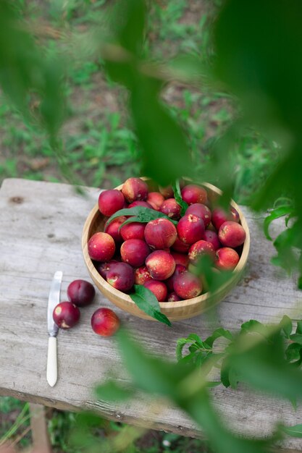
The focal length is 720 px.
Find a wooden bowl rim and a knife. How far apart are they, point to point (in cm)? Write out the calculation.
Wooden bowl rim: pixel (164, 304), depth ~ 100.3 cm
Knife: pixel (53, 328), depth ~ 112.6 cm
Difference in the image plane ~ 17.8 cm
Depth difference = 112.6 - 100.3 = 12.3 cm
Distance = sqrt(difference in the image plane**2 + depth difference**2) = sqrt(17.8**2 + 12.3**2) = 21.6 cm
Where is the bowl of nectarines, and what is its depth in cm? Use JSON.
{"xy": [164, 245], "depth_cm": 105.3}
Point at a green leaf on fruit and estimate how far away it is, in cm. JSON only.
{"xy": [138, 215], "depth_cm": 107.8}
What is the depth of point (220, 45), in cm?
47.8
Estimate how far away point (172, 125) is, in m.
0.503
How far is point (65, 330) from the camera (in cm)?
112.9
